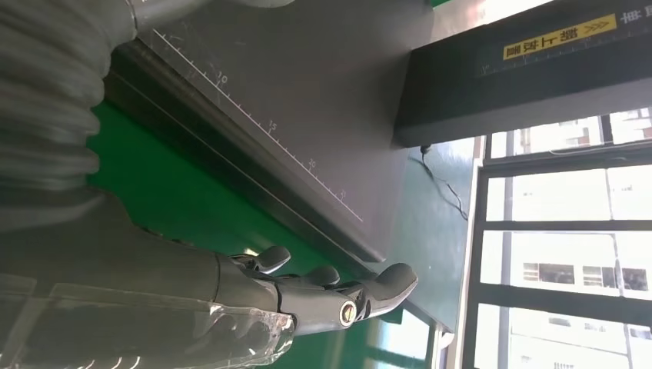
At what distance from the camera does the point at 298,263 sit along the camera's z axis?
37.2cm

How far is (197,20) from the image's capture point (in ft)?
0.67
